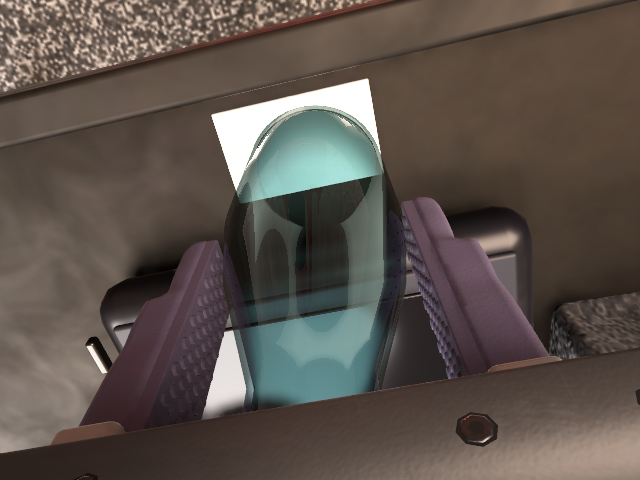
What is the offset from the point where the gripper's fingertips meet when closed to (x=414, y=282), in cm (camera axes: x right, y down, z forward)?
(5.3, 2.1, 10.7)

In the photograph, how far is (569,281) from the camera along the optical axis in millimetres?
312

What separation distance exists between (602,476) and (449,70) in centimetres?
23.3

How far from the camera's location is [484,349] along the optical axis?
0.274ft

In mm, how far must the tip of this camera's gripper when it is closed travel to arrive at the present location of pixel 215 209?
148

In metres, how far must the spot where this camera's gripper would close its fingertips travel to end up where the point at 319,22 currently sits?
0.126

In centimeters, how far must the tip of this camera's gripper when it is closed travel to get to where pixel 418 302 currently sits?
12.7

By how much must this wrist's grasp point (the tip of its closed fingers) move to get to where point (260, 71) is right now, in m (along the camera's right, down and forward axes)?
(-0.027, -0.085, 0.081)

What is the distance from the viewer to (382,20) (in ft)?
0.732

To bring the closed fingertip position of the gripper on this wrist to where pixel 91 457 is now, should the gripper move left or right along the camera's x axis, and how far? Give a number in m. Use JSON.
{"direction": "left", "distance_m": 0.029}

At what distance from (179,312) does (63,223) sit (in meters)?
0.212

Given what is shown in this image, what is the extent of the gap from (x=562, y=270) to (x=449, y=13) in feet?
0.588

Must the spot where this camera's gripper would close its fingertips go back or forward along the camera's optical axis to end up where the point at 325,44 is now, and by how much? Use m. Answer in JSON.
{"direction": "forward", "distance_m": 0.075}

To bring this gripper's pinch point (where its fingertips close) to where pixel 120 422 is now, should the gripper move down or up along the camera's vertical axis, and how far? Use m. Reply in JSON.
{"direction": "down", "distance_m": 0.031}

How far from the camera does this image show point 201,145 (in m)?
0.267

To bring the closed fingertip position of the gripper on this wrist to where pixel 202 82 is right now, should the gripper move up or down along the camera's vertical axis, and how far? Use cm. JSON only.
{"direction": "up", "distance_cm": 8.0}

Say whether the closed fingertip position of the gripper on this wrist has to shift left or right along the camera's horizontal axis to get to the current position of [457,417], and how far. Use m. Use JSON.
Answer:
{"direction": "right", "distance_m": 0.019}

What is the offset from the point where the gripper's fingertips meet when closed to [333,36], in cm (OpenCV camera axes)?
(0.8, -9.9, 7.3)

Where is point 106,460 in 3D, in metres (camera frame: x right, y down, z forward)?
(-0.029, 0.030, 0.064)

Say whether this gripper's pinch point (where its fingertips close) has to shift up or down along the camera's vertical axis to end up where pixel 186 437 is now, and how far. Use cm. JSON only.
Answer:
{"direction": "down", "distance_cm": 2.5}
